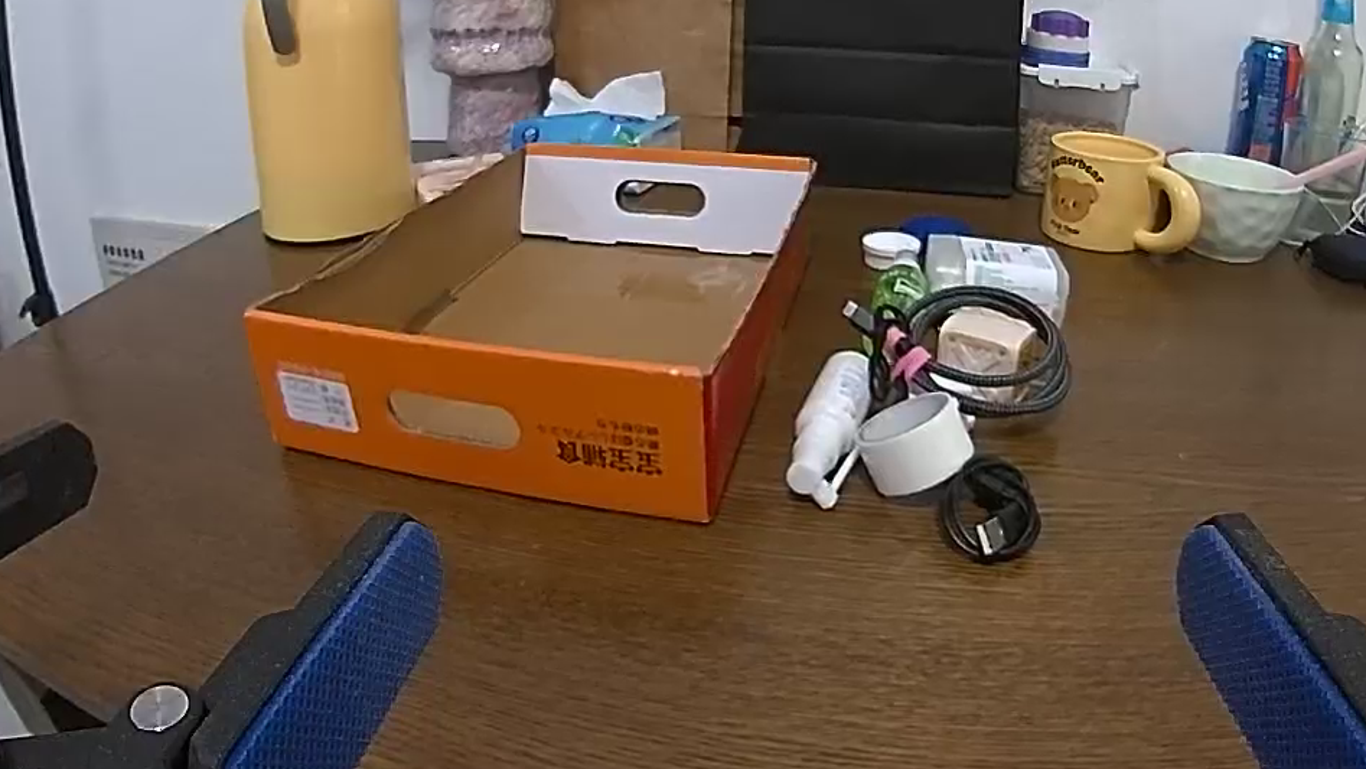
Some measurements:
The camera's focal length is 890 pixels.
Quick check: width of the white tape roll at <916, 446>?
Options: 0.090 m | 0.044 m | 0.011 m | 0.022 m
0.044 m
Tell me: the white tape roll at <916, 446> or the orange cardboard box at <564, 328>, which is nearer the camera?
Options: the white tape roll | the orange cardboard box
the white tape roll
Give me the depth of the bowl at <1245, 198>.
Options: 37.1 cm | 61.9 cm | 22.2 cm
61.9 cm
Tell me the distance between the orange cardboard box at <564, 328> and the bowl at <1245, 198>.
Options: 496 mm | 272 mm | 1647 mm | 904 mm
496 mm
